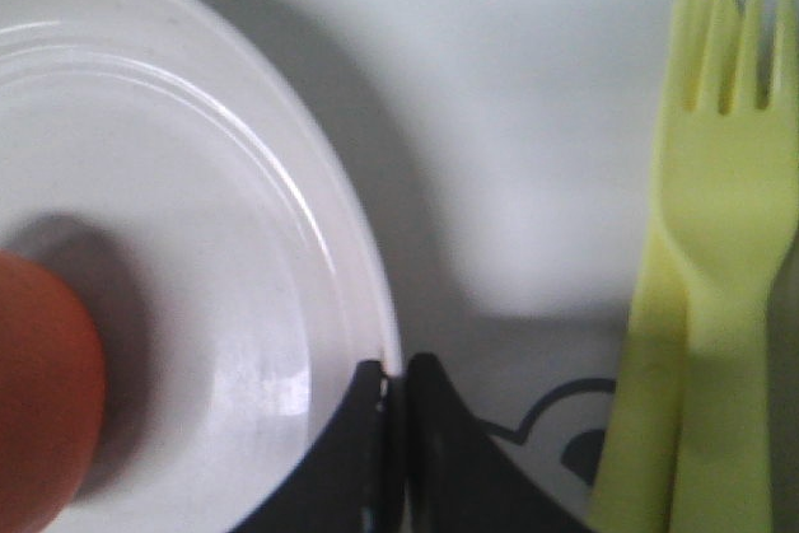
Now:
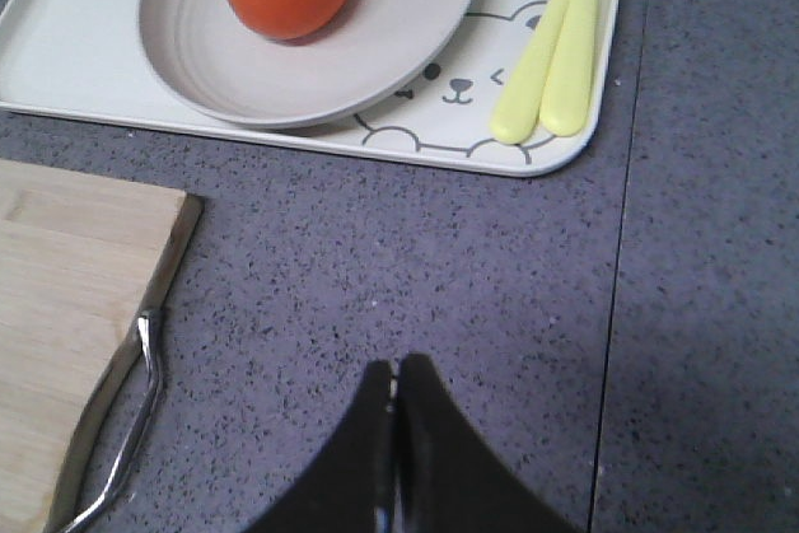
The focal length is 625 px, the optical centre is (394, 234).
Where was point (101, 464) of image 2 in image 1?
out of view
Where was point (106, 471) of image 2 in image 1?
out of view
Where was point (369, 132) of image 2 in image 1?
out of view
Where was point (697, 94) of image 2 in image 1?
out of view
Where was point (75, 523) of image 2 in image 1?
out of view
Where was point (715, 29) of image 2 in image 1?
out of view
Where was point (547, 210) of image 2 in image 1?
out of view
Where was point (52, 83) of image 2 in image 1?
out of view
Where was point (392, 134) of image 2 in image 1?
out of view
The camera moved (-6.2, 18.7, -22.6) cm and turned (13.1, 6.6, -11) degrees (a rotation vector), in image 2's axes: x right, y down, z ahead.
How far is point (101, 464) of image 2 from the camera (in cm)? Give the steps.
Same point in image 1: out of view, so can't triangulate
Estimated depth ~ 28.9 cm
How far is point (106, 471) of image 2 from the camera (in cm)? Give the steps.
Same point in image 1: out of view, so can't triangulate
Estimated depth ~ 28.7 cm
